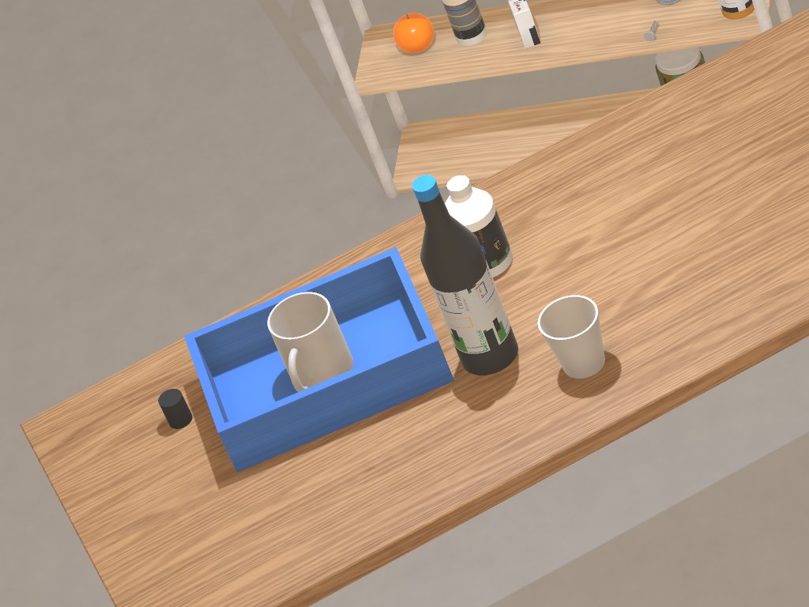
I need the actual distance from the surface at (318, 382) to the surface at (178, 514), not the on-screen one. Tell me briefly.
Around 0.8 feet, point to point.
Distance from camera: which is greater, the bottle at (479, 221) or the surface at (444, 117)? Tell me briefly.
The surface at (444, 117) is deeper.
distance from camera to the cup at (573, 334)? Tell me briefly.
Approximately 13.4 feet.
